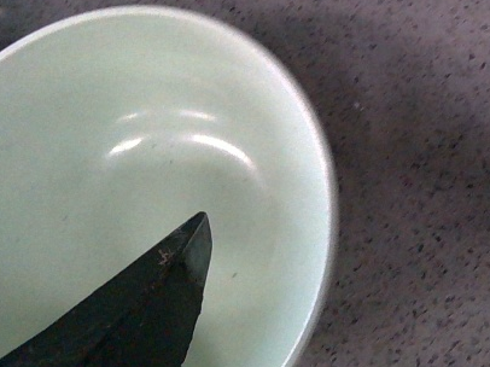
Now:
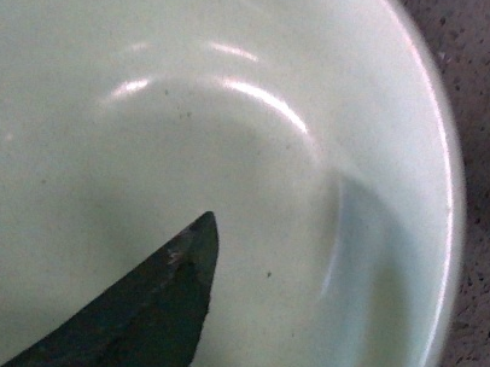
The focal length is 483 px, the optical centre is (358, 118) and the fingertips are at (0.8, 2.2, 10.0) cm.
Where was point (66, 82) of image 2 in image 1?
[79, 145]
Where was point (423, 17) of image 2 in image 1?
[341, 78]
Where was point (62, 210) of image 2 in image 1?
[81, 236]
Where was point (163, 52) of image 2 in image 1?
[150, 118]
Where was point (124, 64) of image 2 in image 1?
[122, 128]
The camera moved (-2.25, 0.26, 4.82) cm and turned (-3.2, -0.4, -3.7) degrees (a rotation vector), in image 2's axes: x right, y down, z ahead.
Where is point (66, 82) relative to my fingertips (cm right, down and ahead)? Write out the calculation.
Match in image 1: (79, 145)
Lens distortion: small
With the camera's turn undone = (79, 145) rotated by (3.2, 0.4, 3.7) degrees = (83, 100)
Disparity in y = 100 − 82 = 18 px
Pixels from centre = 100 − 118 = -18 px
Depth = (focal length × move down − pixels from centre × move ahead) ÷ disparity = (483 × 0.26 − (-18) × 4.82) ÷ 18 = (125.58 − (-86.76)) ÷ 18 = 212.34 ÷ 18 = 11.8 cm
Right of the camera = (x − centre x) × depth ÷ focal length = (66 − 358) × 11.8 ÷ 483 = -7.1 cm
Down from the camera = (y − centre y) × depth ÷ focal length = (82 − 118) × 11.8 ÷ 483 = -0.9 cm
Offset = (right, down, depth) − fingertips = (-7.1, -0.9, 11.8) − (0.8, 2.2, 10.0) = (-7.9, -3.1, 1.8) cm
Between the fingers? no
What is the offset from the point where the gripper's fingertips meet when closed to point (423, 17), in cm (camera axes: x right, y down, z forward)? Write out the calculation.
Match in image 1: (341, 78)
Lens distortion: small
With the camera's turn undone = (341, 78) rotated by (3.2, 0.4, 3.7) degrees = (348, 50)
Disparity in x = 348 − 423 = -75 px
Pixels from centre = 348 − 358 = -10 px
Depth = (focal length × move right − pixels from centre × move ahead) ÷ disparity = (483 × (-2.25) − (-10) × 4.82) ÷ (-75) = (-1086.75 − (-48.2)) ÷ (-75) = -1038.55 ÷ (-75) = 13.8 cm
Right of the camera = (x − centre x) × depth ÷ focal length = (423 − 358) × 13.8 ÷ 483 = 1.9 cm
Down from the camera = (y − centre y) × depth ÷ focal length = (17 − 118) × 13.8 ÷ 483 = -2.9 cm
Offset = (right, down, depth) − fingertips = (1.9, -2.9, 13.8) − (0.8, 2.2, 10.0) = (1.1, -5.1, 3.8) cm
Between the fingers? no
